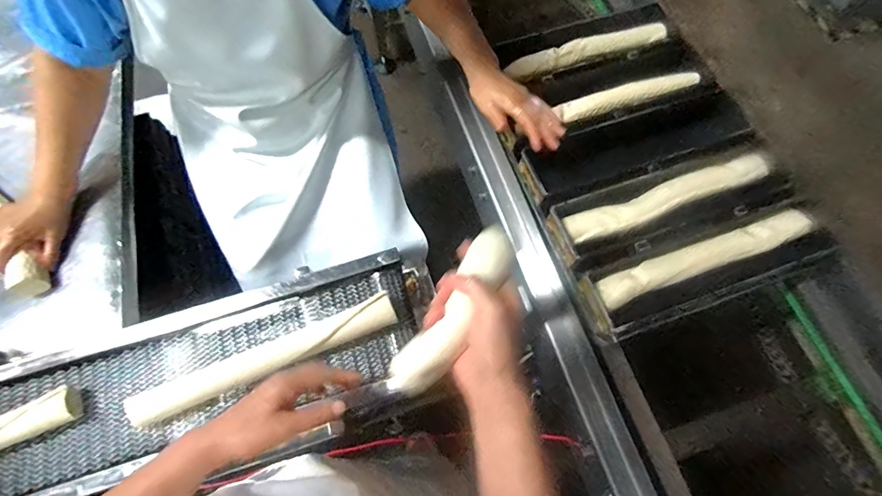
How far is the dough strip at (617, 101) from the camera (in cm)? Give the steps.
Opposite edges: (556, 115), (700, 75)
True span ≈ 25.9 cm
Span in pixels = √((700 − 556)² + (115 − 75)²) = 149 px
Focal length ≈ 420 px
Distance from the camera = focal length × true span ÷ span in pixels = 420 × 25.9 ÷ 149 = 73.0 cm
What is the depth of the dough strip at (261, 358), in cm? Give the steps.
Opposite edges: (126, 417), (393, 306)
True span ≈ 43.3 cm
Span in pixels = √((393 − 126)² + (417 − 306)²) = 289 px
Distance from the camera = focal length × true span ÷ span in pixels = 420 × 43.3 ÷ 289 = 62.9 cm
